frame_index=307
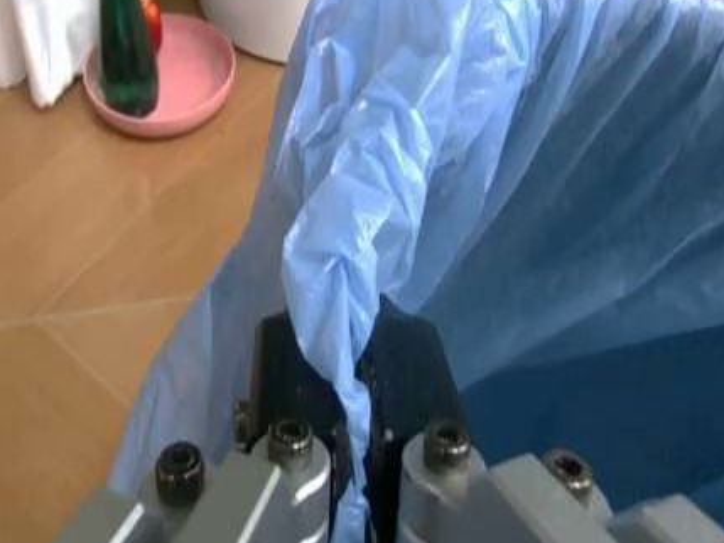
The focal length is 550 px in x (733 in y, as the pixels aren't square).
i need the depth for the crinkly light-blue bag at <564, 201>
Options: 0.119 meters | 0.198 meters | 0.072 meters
0.198 meters
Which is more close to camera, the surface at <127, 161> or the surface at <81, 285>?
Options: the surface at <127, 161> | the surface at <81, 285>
the surface at <81, 285>
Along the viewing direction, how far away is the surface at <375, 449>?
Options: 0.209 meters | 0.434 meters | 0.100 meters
0.100 meters
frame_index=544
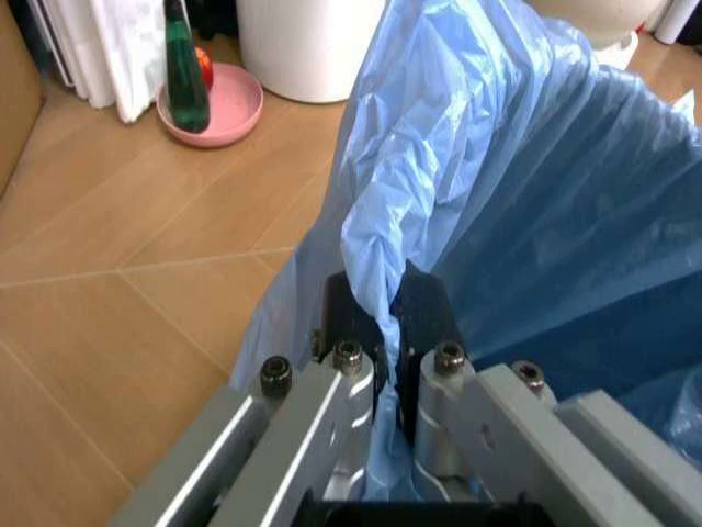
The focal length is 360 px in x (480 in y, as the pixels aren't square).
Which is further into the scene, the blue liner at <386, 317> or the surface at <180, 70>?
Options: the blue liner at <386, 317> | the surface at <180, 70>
the surface at <180, 70>
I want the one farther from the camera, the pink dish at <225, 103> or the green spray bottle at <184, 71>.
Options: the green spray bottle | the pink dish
the pink dish
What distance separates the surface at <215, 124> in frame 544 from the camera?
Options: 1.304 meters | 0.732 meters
0.732 meters
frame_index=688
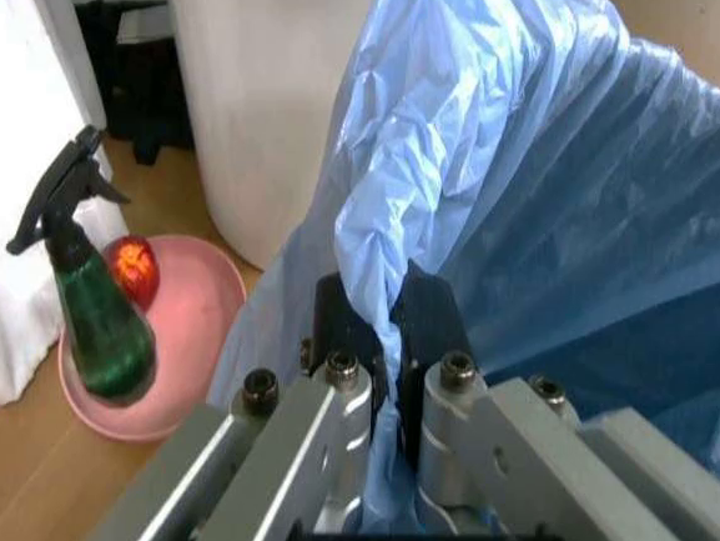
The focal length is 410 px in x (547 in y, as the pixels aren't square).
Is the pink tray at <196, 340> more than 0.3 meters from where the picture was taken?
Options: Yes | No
Yes
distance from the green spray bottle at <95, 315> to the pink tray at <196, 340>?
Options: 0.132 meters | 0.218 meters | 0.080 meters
0.132 meters
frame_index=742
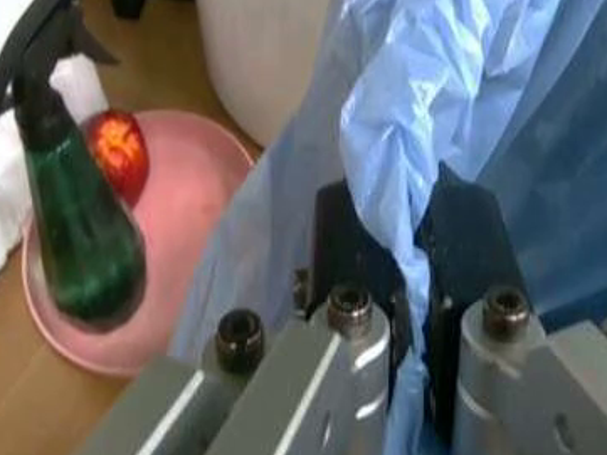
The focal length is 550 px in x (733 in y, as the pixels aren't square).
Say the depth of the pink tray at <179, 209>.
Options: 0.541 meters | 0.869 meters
0.541 meters
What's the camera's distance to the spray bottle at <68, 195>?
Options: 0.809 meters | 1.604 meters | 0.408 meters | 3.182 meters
0.408 meters
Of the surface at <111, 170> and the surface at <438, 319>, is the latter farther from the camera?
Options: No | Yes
No
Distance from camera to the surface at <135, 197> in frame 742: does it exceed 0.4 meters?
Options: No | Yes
Yes
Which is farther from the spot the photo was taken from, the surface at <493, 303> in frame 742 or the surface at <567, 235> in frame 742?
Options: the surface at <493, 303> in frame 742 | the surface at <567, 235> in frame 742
the surface at <567, 235> in frame 742
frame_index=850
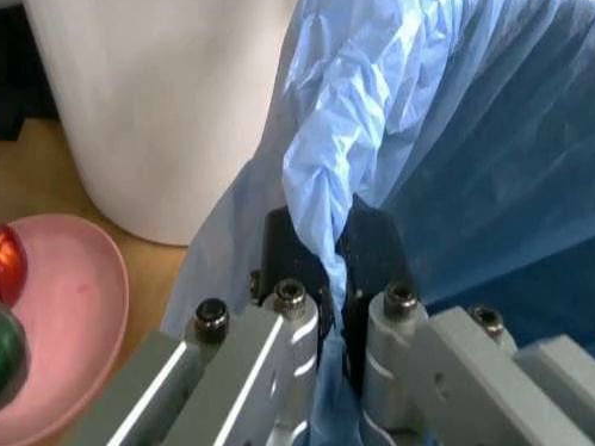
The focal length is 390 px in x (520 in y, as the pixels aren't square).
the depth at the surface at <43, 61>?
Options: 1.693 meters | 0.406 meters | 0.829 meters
0.406 meters
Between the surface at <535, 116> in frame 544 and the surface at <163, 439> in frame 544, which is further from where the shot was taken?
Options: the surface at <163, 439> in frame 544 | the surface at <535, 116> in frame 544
the surface at <163, 439> in frame 544
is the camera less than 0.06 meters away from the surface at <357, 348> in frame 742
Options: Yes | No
No
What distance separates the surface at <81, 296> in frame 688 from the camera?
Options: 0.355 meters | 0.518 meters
0.355 meters
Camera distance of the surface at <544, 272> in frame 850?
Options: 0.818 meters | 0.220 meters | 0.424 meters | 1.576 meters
0.220 meters
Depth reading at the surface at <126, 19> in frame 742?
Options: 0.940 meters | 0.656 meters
0.656 meters
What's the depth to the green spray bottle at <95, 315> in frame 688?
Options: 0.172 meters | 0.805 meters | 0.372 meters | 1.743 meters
0.372 meters
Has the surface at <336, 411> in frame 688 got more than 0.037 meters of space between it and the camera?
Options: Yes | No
Yes
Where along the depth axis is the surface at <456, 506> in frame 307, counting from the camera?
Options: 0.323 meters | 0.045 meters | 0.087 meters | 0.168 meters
0.087 meters
